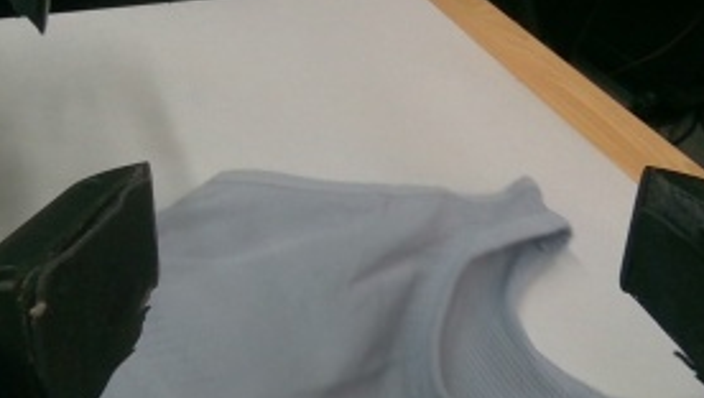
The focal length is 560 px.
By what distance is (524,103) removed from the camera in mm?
454

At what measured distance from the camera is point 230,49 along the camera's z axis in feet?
1.480

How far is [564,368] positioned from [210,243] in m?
0.189

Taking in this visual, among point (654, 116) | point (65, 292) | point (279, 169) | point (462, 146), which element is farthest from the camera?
point (654, 116)

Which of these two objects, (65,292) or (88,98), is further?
(88,98)

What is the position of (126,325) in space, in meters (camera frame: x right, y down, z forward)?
(-0.034, 0.019, 0.083)

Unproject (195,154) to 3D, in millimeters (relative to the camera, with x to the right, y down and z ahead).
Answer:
(-104, -30, 361)

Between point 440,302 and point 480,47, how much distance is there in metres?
0.349

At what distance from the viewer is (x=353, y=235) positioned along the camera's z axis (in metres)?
0.280

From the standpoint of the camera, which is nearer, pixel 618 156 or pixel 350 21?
pixel 618 156

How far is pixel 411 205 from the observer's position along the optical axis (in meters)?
0.300

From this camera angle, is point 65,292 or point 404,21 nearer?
point 65,292

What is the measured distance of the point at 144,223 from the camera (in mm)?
88

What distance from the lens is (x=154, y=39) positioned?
445 mm

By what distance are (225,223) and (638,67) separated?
1567 millimetres

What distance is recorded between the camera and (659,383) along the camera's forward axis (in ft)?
0.956

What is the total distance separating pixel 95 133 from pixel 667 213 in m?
0.354

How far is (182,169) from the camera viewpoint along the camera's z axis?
1.149 ft

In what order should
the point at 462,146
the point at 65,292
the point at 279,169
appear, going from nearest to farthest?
the point at 65,292 < the point at 279,169 < the point at 462,146

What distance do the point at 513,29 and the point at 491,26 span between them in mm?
25

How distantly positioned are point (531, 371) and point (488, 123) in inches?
8.14

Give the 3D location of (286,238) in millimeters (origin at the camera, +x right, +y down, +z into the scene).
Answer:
(-32, 19, 276)

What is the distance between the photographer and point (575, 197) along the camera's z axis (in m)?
0.382
